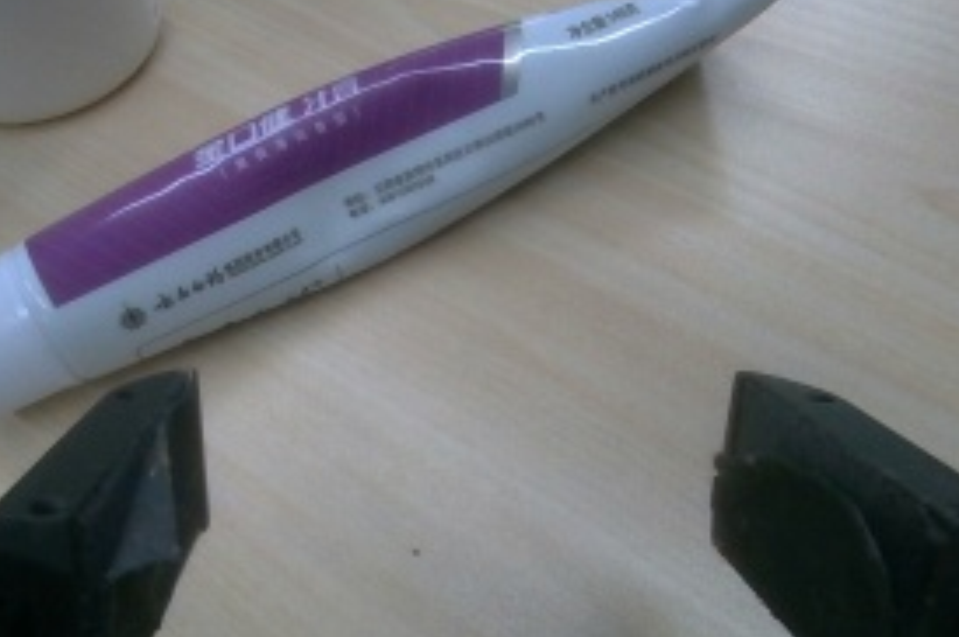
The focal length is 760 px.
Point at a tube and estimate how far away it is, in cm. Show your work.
Location: (337, 180)
Opposite edges: (340, 83), (419, 239)
Apparent size = √((419 - 340)² + (239 - 83)²) = 175 px
True size ≈ 3.6 cm
Depth = focal length × true size / apparent size = 760 × 3.6 / 175 = 15.6 cm
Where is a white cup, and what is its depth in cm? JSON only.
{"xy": [19, 22], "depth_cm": 18.2}
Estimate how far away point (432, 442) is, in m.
0.15
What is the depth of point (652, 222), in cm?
17.2
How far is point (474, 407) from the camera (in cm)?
15.1
